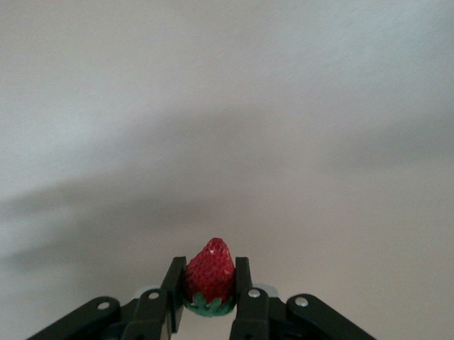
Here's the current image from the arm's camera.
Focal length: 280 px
1. Before I do anything, I need to know how wide the conical strawberry is.
About 25 millimetres.
2. how big is the conical strawberry lengthwise
About 36 millimetres.
